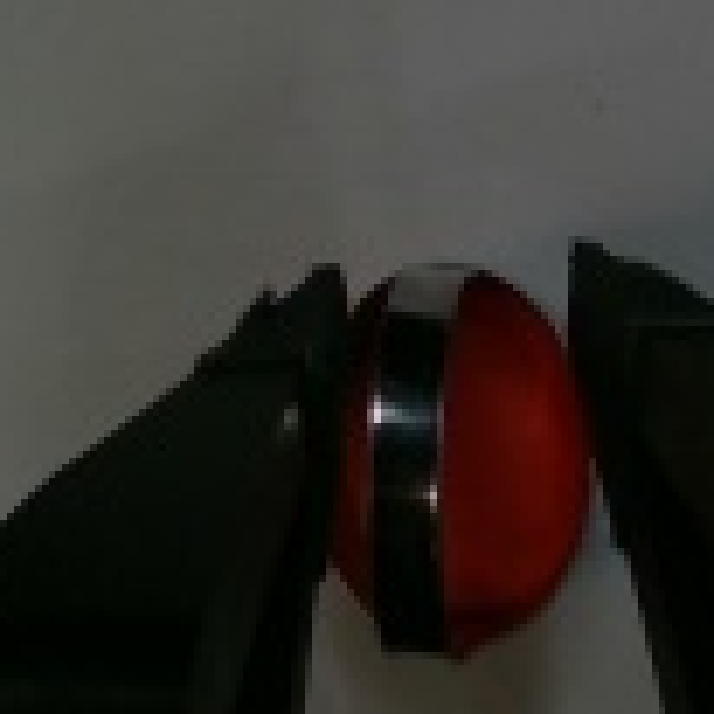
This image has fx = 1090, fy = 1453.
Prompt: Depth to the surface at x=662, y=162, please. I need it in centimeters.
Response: 22.0 centimeters

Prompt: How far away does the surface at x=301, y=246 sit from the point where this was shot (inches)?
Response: 9.4 inches

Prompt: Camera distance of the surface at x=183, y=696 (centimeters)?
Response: 7.3 centimeters

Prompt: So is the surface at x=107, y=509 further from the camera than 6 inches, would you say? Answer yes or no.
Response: no

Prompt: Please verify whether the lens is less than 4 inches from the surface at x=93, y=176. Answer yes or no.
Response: no

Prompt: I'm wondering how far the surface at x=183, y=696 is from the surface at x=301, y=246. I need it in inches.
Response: 6.6 inches

